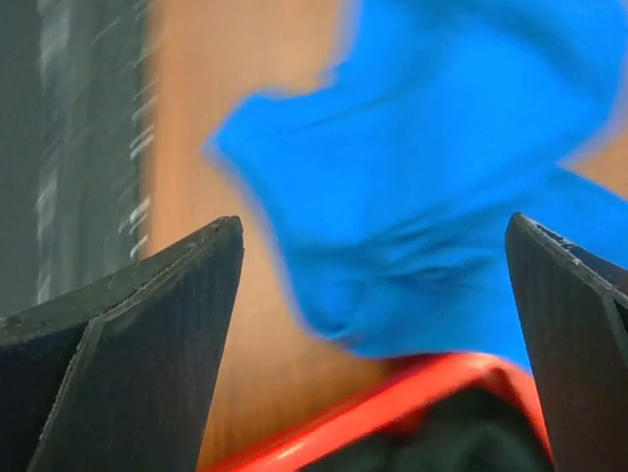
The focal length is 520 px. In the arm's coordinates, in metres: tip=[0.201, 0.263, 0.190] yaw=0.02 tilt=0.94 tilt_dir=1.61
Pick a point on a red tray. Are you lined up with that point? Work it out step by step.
Red tray: at (391, 407)
Going straight down, the gripper lands at: (383, 213)
Error right in the image ≈ 0.005 m
Error up in the image ≈ -0.091 m
Image right, in the arm's axes = (cos(yaw), sin(yaw)) = (cos(0.02), sin(0.02)) = (1.000, 0.020)
Image up, in the arm's axes = (-sin(yaw), cos(yaw)) = (-0.020, 1.000)
Move = error right × image right + error up × image up = 0.005 × (1.000, 0.020) + (-0.091) × (-0.020, 1.000) = (0.007, -0.091) m
New position = tip + move = (0.201, 0.263) + (0.007, -0.091) = (0.208, 0.172) m
Length of the move = √(0.007² + (-0.091)²) = 0.091 m
Lined up (within 0.02 m)? 0.091 ≥ 0.02, so no
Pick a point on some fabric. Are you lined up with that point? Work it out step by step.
Fabric: at (482, 70)
Going straight down, the gripper lands at: (383, 213)
Error right in the image ≈ 0.057 m
Error up in the image ≈ 0.081 m
Image right, in the arm's axes = (cos(yaw), sin(yaw)) = (cos(0.02), sin(0.02)) = (1.000, 0.020)
Image up, in the arm's axes = (-sin(yaw), cos(yaw)) = (-0.020, 1.000)
Move = error right × image right + error up × image up = 0.057 × (1.000, 0.020) + 0.081 × (-0.020, 1.000) = (0.055, 0.082) m
New position = tip + move = (0.201, 0.263) + (0.055, 0.082) = (0.256, 0.345) m
Length of the move = √(0.055² + 0.082²) = 0.099 m
Lined up (within 0.02 m)? 0.099 ≥ 0.02, so no
